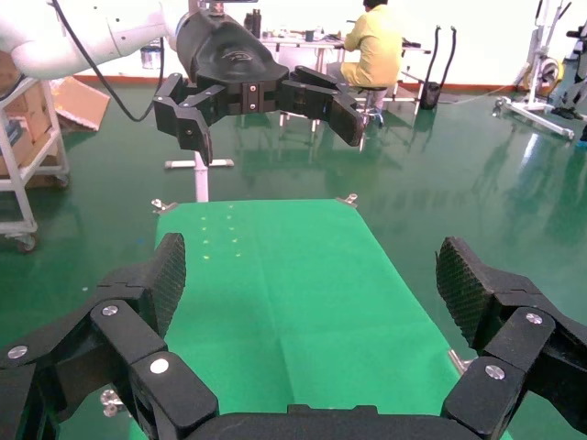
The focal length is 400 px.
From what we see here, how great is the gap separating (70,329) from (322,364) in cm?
75.7

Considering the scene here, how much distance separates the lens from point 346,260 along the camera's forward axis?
1.081m

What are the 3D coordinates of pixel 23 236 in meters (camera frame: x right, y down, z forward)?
(-1.496, 0.094, 2.177)

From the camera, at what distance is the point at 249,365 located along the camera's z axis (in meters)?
0.790

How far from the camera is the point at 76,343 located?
95 millimetres

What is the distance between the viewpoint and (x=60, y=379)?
9.0 centimetres

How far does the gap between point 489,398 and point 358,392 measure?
72.7cm

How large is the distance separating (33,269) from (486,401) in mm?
2435

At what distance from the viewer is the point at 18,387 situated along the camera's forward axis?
7.7 cm

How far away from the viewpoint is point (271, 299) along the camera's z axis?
0.953 meters

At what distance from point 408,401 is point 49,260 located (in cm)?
208.1

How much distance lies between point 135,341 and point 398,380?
0.764 meters

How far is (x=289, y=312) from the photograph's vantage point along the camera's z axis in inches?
36.11

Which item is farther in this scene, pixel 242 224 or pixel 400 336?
pixel 242 224

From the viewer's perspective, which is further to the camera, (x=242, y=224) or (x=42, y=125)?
(x=42, y=125)

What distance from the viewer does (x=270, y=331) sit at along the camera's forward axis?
870 millimetres

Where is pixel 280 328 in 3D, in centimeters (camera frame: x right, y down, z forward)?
(-3.0, 23.9, 87.7)

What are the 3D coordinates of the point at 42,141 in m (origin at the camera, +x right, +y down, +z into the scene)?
(-1.580, -0.494, 2.486)

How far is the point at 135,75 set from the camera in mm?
4658

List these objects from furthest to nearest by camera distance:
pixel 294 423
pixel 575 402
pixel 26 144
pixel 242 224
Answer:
pixel 26 144 → pixel 242 224 → pixel 575 402 → pixel 294 423

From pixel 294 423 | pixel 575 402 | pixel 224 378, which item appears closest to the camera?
pixel 294 423

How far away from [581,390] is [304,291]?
89.5 centimetres
